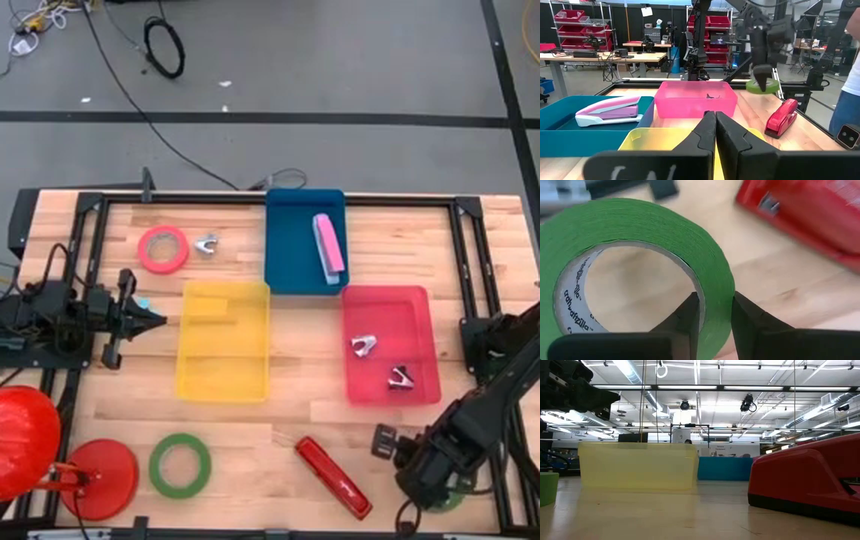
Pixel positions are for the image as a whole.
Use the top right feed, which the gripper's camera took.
how far away is the roll at pixel <771, 89> from the camera in this shot approx. 561 millimeters
quick check: point <627, 39> or point <771, 108> closer to cam? point <771, 108>
whether point <742, 162> is farther from the viewer than point <638, 36>
Yes or no? no
